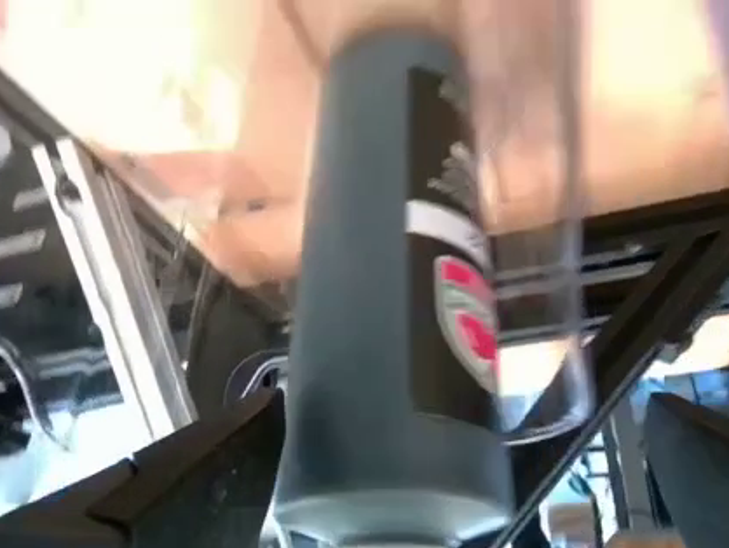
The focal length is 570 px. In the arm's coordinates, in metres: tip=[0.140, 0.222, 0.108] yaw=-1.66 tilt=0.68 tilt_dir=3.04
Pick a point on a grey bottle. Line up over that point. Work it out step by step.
Grey bottle: pixel (393, 297)
Going straight down, the gripper lands at: (468, 412)
Gap right in the picture ≈ -0.015 m
Gap up in the picture ≈ 0.002 m
Picture right, in the arm's axes = (cos(yaw), sin(yaw)) = (cos(-1.66), sin(-1.66)) = (-0.089, -0.996)
Picture up, in the arm's axes = (-sin(yaw), cos(yaw)) = (0.996, -0.089)
Move = gap right × picture right + gap up × picture up = -0.015 × (-0.089, -0.996) + 0.002 × (0.996, -0.089) = (0.003, 0.015) m
New position = tip + move = (0.140, 0.222) + (0.003, 0.015) = (0.143, 0.237) m
Distance to move = √(0.003² + 0.015²) = 0.015 m
Lined up to begin with (within 0.02 m)? 0.015 < 0.02, so yes
